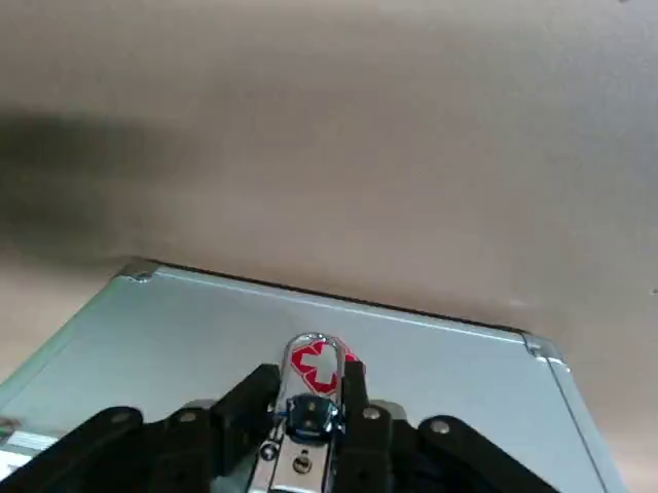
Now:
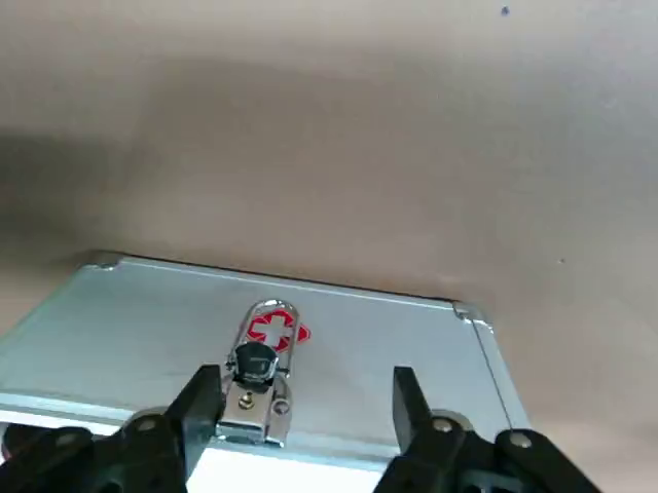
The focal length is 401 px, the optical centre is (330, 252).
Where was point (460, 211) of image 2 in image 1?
[541, 234]
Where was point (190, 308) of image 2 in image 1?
[231, 331]
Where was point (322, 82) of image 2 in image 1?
[393, 81]
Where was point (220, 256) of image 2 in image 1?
[263, 269]
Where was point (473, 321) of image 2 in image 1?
[548, 360]
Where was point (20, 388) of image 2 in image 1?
[45, 424]
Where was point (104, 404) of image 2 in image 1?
hidden
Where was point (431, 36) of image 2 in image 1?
[531, 29]
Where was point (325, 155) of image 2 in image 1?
[390, 165]
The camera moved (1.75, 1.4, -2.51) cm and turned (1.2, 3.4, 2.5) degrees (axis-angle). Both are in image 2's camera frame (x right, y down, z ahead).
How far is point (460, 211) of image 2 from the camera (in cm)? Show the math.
Same point in image 1: (541, 234)
Lens distortion: small
Without the rotation = (541, 234) rotated by (-1.2, -3.4, -2.5) degrees = (511, 234)
Shift in x = 511 - 460 = 51 px
Pixels from centre = 511 - 330 = 181 px
Depth = (focal length * move right - pixels from centre * move ahead) / shift = (401 * 1.75 - 181 * (-2.51)) / 51 = (701.75 - (-454.31)) / 51 = 1156.06 / 51 = 22.7 cm
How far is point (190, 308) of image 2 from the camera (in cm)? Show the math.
Same point in image 1: (231, 331)
Lens distortion: small
Without the rotation = (231, 331) rotated by (-1.2, -3.4, -2.5) degrees = (209, 346)
Shift in y = 346 - 308 = 38 px
Pixels from centre = 346 - 252 = 94 px
Depth = (focal length * move down - pixels from centre * move ahead) / shift = (401 * 1.4 - 94 * (-2.51)) / 38 = (561.4 - (-235.94)) / 38 = 797.34 / 38 = 21.0 cm
